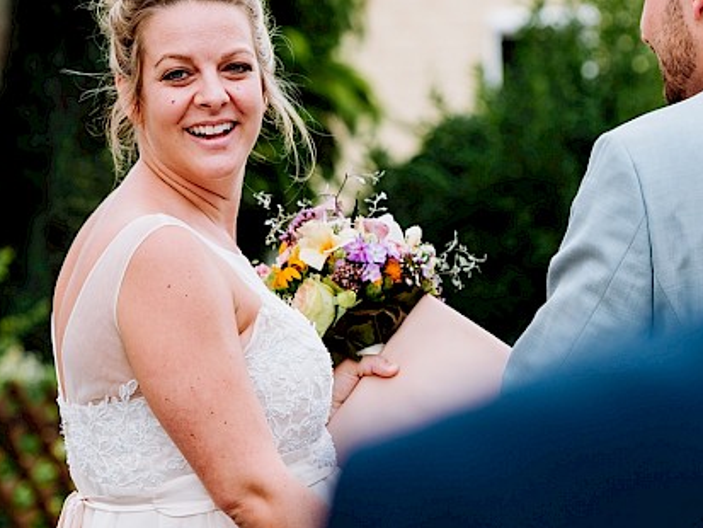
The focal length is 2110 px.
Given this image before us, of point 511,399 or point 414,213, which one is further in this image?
point 414,213

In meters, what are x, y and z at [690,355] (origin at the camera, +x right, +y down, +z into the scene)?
(0.16, 0.04, 1.03)

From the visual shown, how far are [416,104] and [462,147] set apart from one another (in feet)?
60.0

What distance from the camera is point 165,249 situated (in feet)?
11.0

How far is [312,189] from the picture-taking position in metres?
12.5

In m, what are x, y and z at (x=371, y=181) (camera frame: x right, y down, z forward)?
(0.05, -0.19, 4.84)

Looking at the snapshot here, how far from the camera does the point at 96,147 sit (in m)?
14.0

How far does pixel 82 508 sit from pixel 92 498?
8cm

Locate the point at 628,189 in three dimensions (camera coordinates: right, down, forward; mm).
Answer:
(382, -102, 2913)

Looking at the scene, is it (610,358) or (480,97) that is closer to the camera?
(610,358)

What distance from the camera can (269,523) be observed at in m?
3.25

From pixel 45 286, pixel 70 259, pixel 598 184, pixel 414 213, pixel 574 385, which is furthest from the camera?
pixel 45 286

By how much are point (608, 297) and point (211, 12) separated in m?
1.27

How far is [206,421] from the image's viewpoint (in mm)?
3253

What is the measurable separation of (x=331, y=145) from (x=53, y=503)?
213 inches

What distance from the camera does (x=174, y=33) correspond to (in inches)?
150

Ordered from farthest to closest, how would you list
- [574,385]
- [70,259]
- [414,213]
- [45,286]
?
[45,286] > [414,213] > [70,259] > [574,385]

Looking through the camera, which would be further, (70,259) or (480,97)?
(480,97)

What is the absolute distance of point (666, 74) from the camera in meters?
3.44

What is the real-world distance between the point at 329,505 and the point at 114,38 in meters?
2.95

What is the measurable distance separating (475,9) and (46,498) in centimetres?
1834

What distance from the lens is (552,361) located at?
2.63 metres

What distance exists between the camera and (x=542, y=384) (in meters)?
1.04
